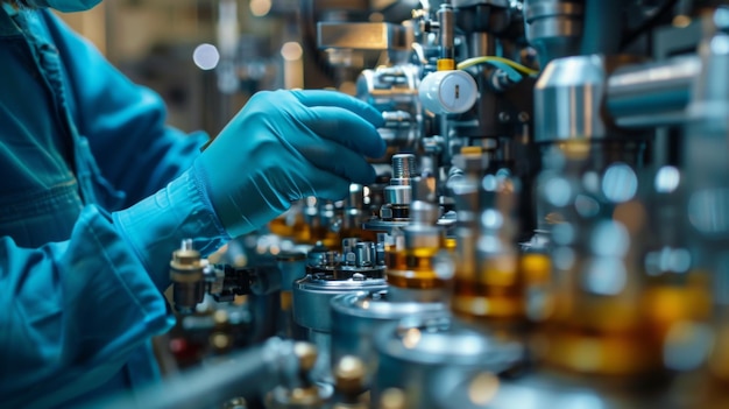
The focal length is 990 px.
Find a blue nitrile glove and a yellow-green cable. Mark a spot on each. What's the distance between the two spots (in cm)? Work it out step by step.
Blue nitrile glove: at (289, 154), depth ≈ 96.3 cm
Yellow-green cable: at (496, 60), depth ≈ 89.6 cm
Gap across the image ≈ 20.9 cm
Depth gap = 96.3 - 89.6 = 6.7 cm
Total distance = sqrt(gap across the image^2 + depth gap^2) = sqrt(20.9^2 + 6.7^2) = 21.9 cm
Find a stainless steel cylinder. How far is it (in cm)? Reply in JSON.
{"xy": [368, 323], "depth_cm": 70.1}
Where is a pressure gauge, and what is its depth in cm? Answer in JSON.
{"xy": [447, 92], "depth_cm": 88.1}
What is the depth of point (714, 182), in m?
0.620
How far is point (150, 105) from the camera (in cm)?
132.2
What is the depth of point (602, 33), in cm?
80.9
